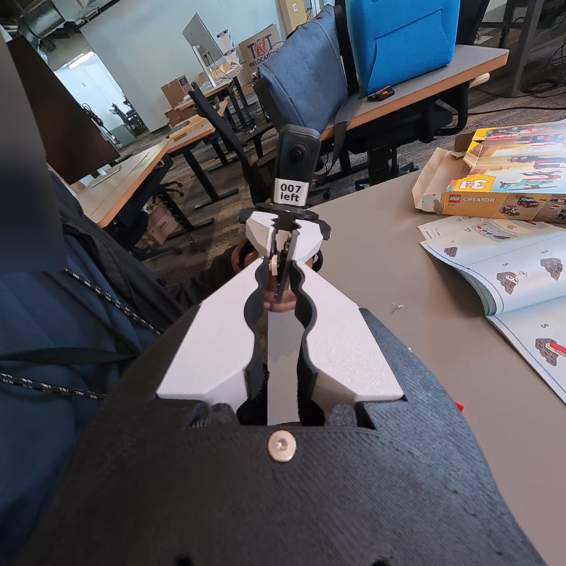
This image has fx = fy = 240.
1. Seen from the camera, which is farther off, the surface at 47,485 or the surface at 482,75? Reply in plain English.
Between the surface at 47,485 and the surface at 482,75, the more distant from the lens is the surface at 482,75.
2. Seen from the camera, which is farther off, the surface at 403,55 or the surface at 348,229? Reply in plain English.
Between the surface at 403,55 and the surface at 348,229, the more distant from the lens is the surface at 403,55.
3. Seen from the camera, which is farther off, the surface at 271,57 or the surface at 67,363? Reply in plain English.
Between the surface at 271,57 and the surface at 67,363, the more distant from the lens is the surface at 271,57.
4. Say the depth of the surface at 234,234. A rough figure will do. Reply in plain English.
Relative to the camera, the surface at 234,234 sits at a depth of 84 inches.
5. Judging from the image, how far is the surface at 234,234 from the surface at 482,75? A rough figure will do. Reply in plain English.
The actual distance between the surface at 234,234 and the surface at 482,75 is close to 69 inches.
